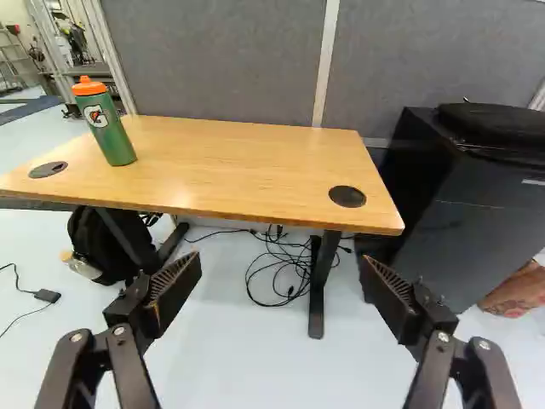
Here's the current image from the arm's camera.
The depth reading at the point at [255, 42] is 754 mm.
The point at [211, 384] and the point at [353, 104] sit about 1245 mm from each other.
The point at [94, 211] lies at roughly 868 mm from the camera.
